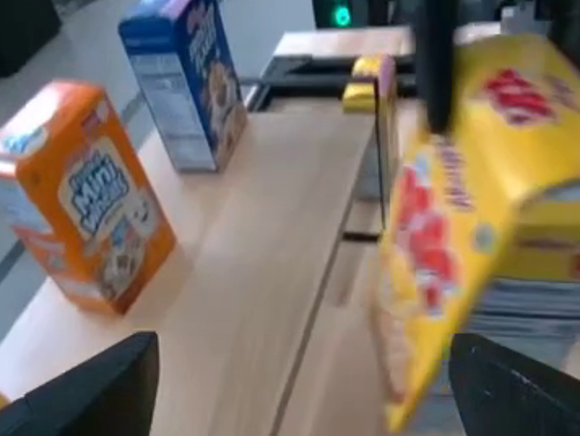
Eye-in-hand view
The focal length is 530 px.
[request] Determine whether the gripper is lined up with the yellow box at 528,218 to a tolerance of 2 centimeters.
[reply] no
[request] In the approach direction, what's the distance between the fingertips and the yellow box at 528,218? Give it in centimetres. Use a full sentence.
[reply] Projected onto the approach axis, the distance from the fingertips to the yellow box at 528,218 comes to 1.8 centimeters.
